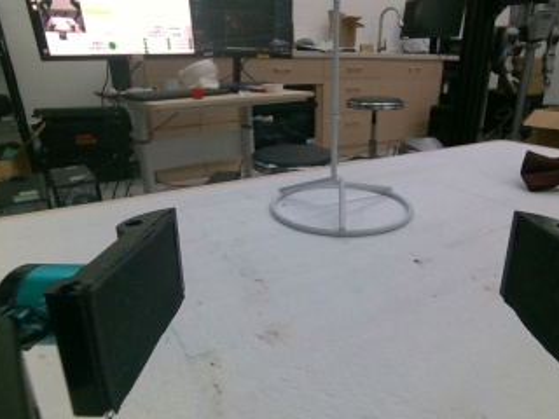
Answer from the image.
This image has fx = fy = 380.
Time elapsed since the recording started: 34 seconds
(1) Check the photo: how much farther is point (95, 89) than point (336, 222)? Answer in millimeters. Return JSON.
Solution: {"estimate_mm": 2329}
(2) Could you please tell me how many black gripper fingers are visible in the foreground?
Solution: There are two black gripper fingers visible.
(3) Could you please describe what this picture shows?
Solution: The picture shows a white tabletop with a grey metal stand on a ring-shaped base between two black gripper fingers, with a dark red object at the right and monitors, desks, stools and wooden cabinets in the background.
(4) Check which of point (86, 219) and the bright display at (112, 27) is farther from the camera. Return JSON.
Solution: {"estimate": "bright display at (112, 27)"}
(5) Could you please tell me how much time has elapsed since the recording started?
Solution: 34 seconds have elapsed since the recording started.
